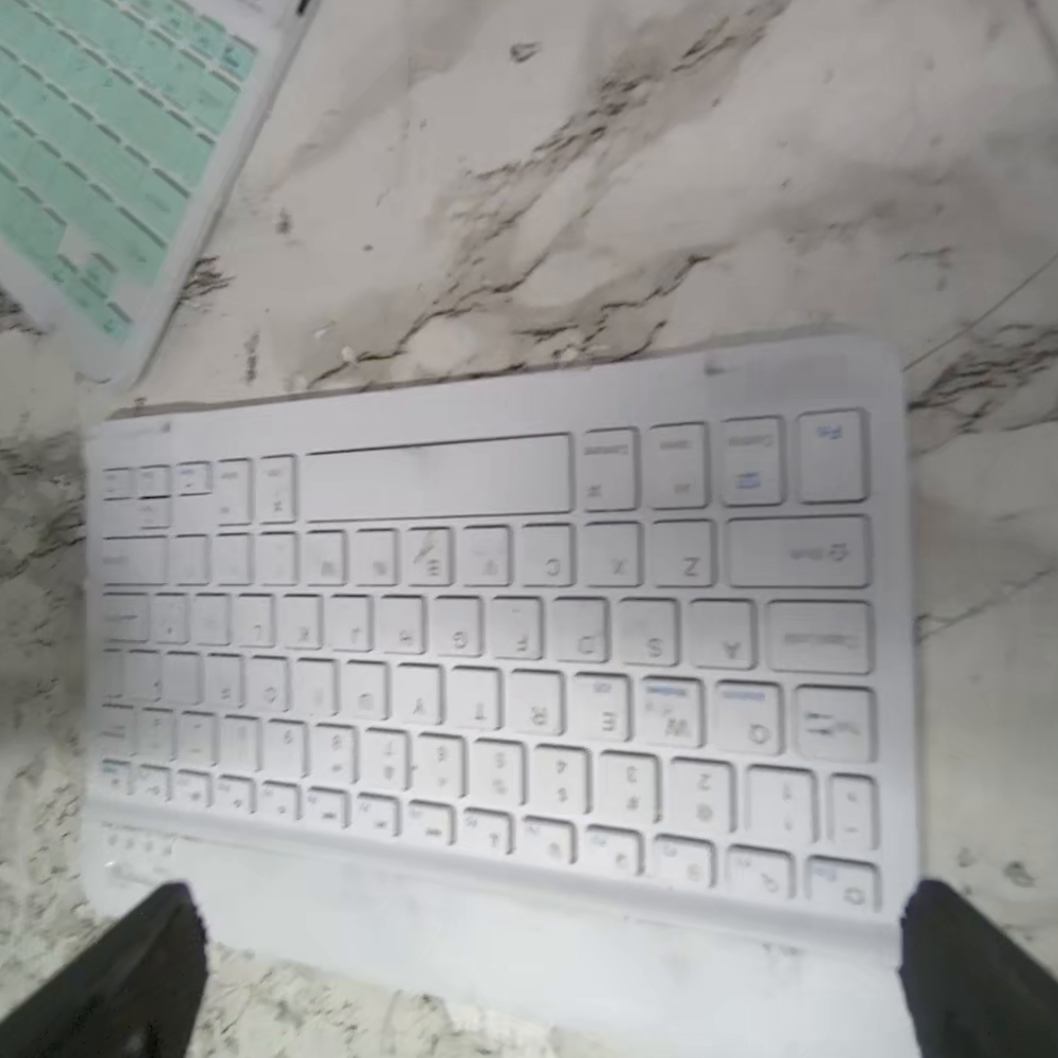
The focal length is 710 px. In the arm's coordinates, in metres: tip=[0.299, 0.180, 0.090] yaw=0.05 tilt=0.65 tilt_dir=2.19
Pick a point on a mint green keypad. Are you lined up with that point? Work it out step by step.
Mint green keypad: at (51, 79)
Spot straight below the gripper: (685, 785)
Offset right in the image ≈ -0.242 m
Offset up in the image ≈ 0.222 m
Image right, in the arm's axes = (cos(yaw), sin(yaw)) = (cos(0.05), sin(0.05)) = (0.999, 0.050)
Image up, in the arm's axes = (-sin(yaw), cos(yaw)) = (-0.050, 0.999)
Move = offset right * image right + offset up * image up = -0.242 * (0.999, 0.050) + 0.222 * (-0.050, 0.999) = (-0.253, 0.210) m
Target = tip + move = (0.299, 0.180) + (-0.253, 0.210) = (0.046, 0.390) m
Distance to move = sqrt((-0.253)^2 + 0.210^2) = 0.329 m
Lined up (within 0.02 m)? 0.329 >= 0.02, so no
